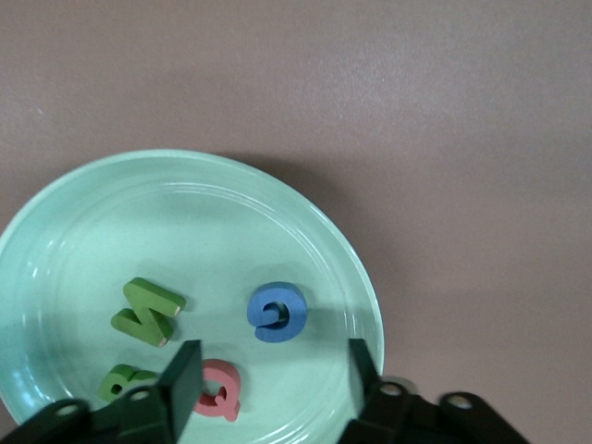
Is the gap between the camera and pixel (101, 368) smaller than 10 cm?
no
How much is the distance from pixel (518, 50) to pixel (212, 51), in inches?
5.5
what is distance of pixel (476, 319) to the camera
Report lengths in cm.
19.2
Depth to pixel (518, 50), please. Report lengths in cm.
16.1
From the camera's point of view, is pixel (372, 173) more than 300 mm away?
no
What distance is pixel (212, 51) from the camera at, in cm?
16.7
